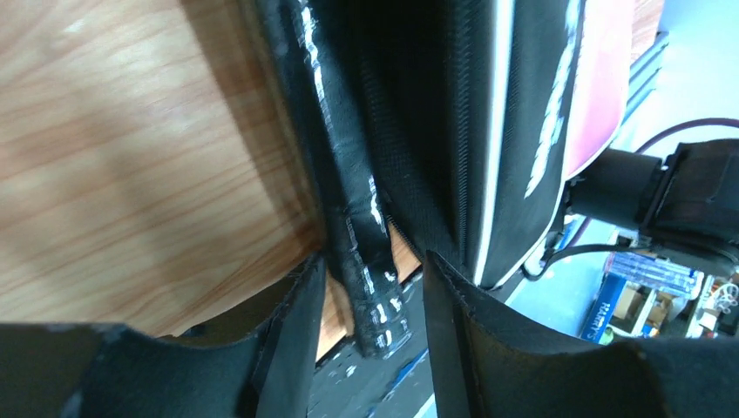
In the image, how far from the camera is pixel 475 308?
89 mm

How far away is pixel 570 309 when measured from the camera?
0.587 metres

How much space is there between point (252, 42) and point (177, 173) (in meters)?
0.042

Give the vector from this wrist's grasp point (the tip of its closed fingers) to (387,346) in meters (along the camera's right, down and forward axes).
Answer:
(0.006, 0.043, 0.020)

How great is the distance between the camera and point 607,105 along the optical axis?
261 mm

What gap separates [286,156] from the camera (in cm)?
12.6

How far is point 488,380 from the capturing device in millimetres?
64

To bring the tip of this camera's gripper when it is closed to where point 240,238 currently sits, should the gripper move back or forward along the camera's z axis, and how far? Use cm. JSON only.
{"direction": "back", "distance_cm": 2.6}

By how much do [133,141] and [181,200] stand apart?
2.0cm

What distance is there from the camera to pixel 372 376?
0.209m

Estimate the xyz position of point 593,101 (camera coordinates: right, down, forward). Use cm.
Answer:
(14.6, -7.5, 25.0)

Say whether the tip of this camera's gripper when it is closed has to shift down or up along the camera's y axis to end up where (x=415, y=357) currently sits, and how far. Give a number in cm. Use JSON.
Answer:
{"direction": "down", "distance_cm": 7.3}

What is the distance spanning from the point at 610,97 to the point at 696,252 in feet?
0.398

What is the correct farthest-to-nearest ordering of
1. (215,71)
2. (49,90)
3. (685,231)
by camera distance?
(685,231), (215,71), (49,90)

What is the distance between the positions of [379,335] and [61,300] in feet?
0.367

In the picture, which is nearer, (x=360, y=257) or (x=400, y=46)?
(x=400, y=46)

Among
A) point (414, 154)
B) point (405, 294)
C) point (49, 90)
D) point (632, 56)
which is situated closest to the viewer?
point (49, 90)

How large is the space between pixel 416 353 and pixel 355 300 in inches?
4.09

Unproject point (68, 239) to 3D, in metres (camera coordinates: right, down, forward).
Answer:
(-0.074, 0.006, 0.089)

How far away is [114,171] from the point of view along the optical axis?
92mm

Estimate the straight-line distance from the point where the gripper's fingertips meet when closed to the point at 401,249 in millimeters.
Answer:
46

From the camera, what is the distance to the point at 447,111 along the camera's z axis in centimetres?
11.1

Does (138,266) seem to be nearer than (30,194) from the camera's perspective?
No

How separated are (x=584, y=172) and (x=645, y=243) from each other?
0.231 feet

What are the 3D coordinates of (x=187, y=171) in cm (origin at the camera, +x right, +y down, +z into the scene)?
(-5.3, -1.2, 10.4)

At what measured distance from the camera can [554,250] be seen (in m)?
0.366

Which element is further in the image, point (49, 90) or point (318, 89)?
point (318, 89)
